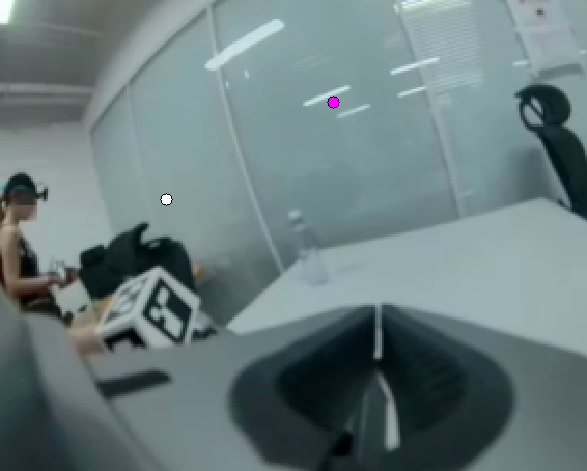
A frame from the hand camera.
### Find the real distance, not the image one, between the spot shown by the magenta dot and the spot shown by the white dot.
roughly 149.3 cm

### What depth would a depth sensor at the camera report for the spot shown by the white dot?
roughly 186.0 cm

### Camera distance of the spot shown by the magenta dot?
roughly 101.1 cm

